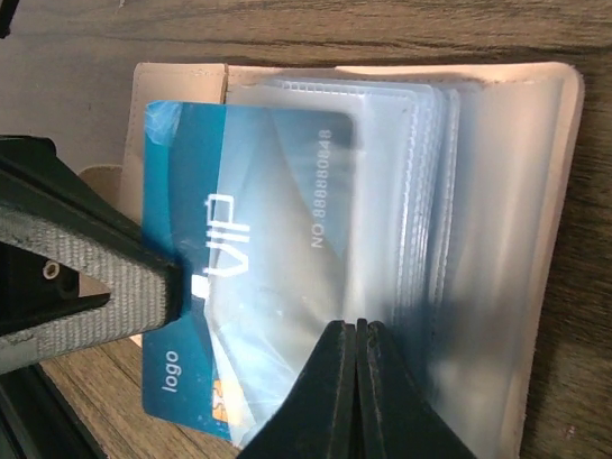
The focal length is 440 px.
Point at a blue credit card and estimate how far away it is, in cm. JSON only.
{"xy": [247, 184], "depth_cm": 10.6}
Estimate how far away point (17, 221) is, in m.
0.105
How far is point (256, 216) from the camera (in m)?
0.105
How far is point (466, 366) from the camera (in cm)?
8.1
